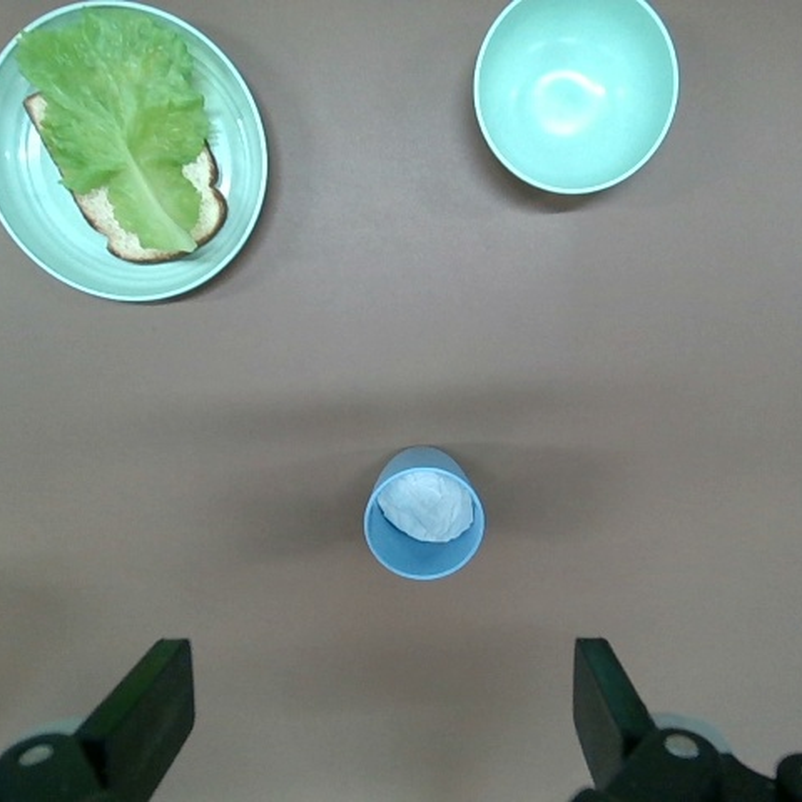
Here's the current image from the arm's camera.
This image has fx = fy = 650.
Operator: Would you need to subtract from the mint-green bowl @ (x=575, y=79)'s x-coordinate to reach the centre's x?
Robot: Yes.
Operator: Compared with panning right, does panning the camera left carry more or less chance of the mint-green bowl @ (x=575, y=79) blocking the middle of the view?
Robot: Less.
